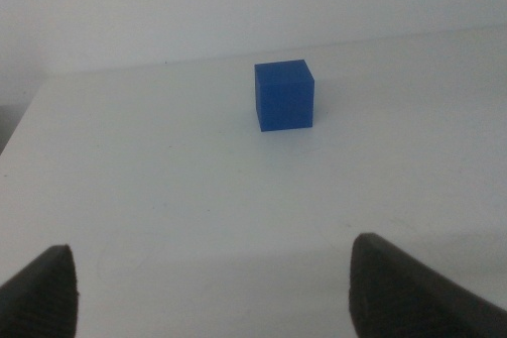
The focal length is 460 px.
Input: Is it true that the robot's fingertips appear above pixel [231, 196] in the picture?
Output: No.
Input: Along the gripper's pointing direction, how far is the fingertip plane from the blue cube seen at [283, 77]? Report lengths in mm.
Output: 324 millimetres.
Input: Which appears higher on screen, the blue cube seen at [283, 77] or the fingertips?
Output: The blue cube seen at [283, 77].
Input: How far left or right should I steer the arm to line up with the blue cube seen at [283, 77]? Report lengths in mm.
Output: 74 millimetres right.
